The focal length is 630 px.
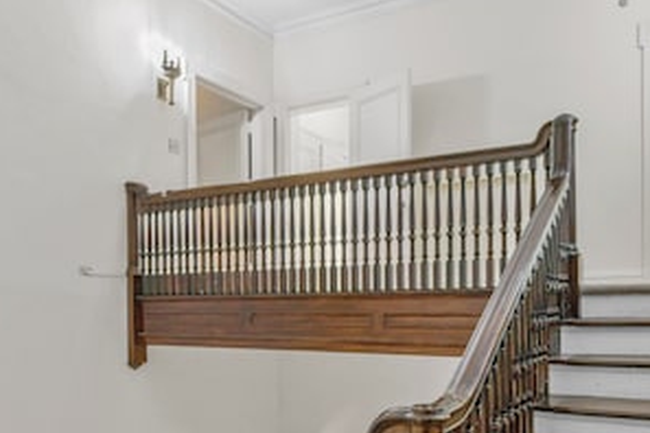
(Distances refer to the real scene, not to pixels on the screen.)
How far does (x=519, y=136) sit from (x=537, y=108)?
23 centimetres

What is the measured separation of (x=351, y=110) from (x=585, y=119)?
6.18 ft

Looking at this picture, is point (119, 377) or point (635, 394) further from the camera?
point (119, 377)

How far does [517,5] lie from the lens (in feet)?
15.7

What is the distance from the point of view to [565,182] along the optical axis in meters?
2.79

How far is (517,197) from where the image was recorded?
119 inches

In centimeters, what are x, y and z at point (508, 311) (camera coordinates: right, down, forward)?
(60, 31, 198)

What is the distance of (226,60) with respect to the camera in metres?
5.45

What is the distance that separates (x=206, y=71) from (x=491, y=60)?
7.14ft

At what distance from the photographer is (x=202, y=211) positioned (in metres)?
4.15

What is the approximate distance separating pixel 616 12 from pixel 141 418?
4283 millimetres

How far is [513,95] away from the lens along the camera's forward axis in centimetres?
470

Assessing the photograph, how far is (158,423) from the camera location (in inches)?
175

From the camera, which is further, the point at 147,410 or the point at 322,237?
the point at 147,410

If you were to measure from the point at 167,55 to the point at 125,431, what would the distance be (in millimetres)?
2621

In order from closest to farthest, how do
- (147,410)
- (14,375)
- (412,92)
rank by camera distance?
(14,375) < (147,410) < (412,92)

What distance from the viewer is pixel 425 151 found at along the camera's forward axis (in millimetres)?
5086

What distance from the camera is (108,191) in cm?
433

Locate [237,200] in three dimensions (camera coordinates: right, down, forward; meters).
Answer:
(-0.52, -0.08, 4.05)

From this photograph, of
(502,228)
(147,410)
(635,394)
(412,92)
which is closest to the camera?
(635,394)

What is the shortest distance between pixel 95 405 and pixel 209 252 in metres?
1.20

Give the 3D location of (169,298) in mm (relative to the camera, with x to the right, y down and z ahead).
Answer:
(-988, 554, 4199)

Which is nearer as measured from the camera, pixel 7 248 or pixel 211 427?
pixel 7 248
